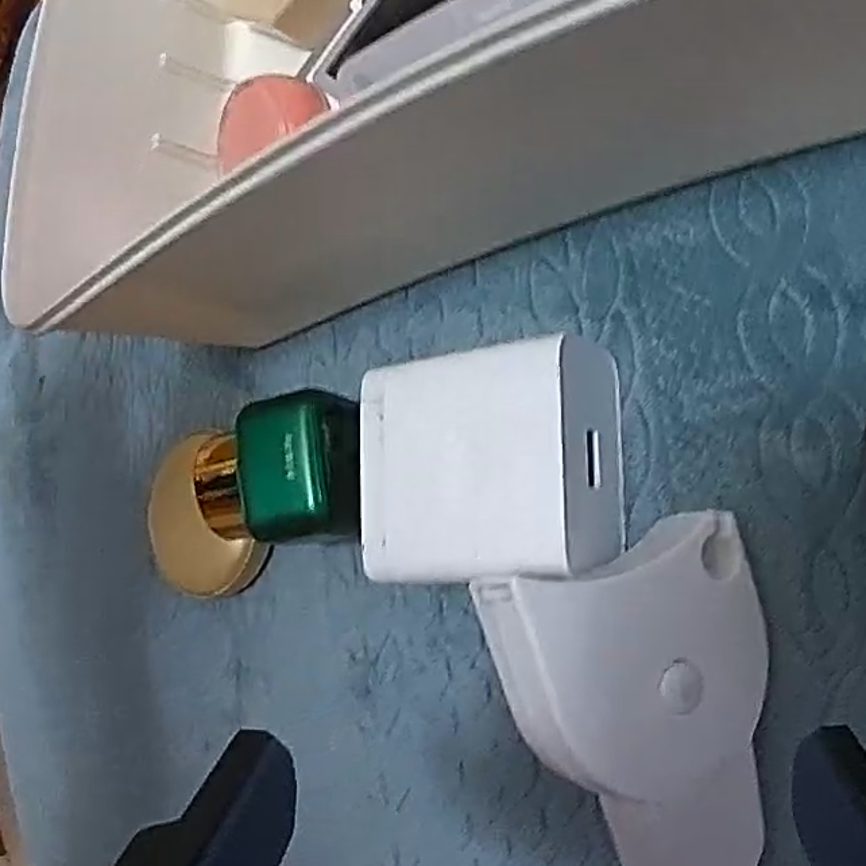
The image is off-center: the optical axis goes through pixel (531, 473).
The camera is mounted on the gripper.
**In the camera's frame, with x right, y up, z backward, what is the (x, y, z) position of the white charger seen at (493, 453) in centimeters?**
(-1.1, 1.3, -16.3)

